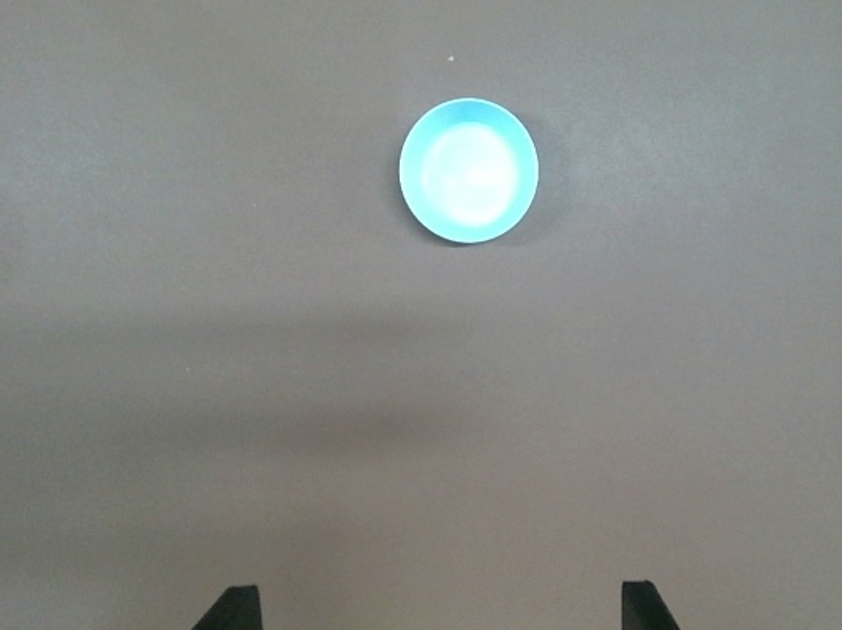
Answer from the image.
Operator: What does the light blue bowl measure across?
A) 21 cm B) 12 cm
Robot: B) 12 cm
